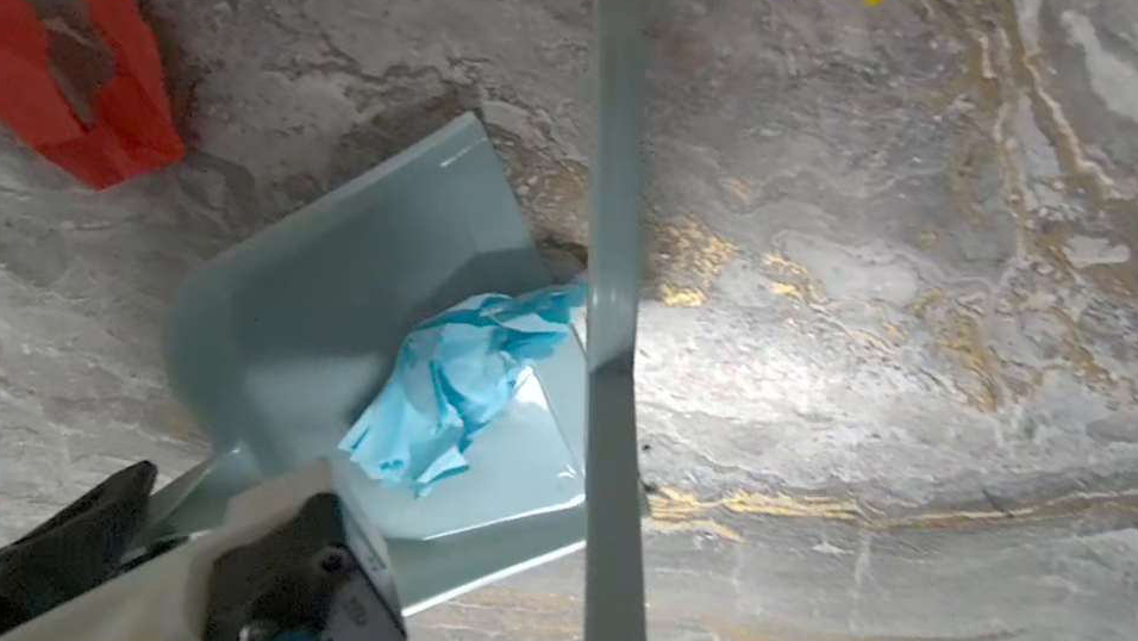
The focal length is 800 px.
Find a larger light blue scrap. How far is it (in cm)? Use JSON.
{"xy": [460, 368], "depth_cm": 24.4}
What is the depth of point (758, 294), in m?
0.233
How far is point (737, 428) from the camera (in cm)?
24.9
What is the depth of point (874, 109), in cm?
21.0
